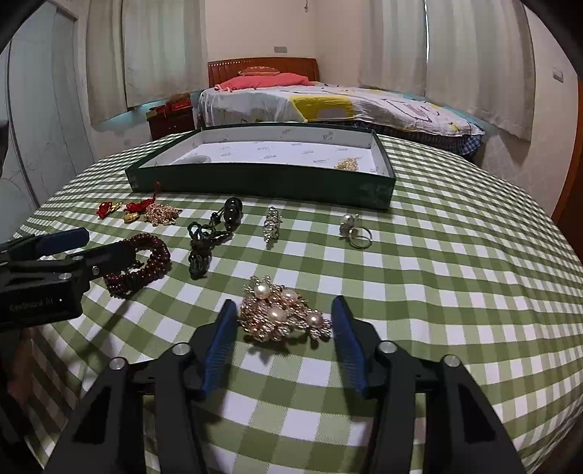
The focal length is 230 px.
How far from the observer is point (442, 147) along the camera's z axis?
0.94 meters

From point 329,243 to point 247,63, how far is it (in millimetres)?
2762

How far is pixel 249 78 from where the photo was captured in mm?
1820

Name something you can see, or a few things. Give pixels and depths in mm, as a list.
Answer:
- green tray (260,182): 218 mm
- gold pearl-studded brooch (286,317): 109 mm

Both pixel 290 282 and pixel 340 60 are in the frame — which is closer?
pixel 290 282

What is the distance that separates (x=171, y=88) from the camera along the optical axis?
1.78m

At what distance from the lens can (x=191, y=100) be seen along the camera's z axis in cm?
199.9

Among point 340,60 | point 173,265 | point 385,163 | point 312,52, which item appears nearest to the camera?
point 173,265

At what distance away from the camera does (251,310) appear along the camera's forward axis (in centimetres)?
11.2

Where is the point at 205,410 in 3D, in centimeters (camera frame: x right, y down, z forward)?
(-3.8, 7.8, 7.6)

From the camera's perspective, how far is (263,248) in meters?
0.17

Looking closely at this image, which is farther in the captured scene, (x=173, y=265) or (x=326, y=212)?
(x=326, y=212)

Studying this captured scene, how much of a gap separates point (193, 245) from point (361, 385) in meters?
0.14

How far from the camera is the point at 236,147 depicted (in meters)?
0.37

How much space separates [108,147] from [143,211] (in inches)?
104.16

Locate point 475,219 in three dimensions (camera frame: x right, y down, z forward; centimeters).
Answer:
(21.6, -2.4, 20.4)

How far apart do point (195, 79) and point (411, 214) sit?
2.57 m

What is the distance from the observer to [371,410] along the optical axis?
0.250ft
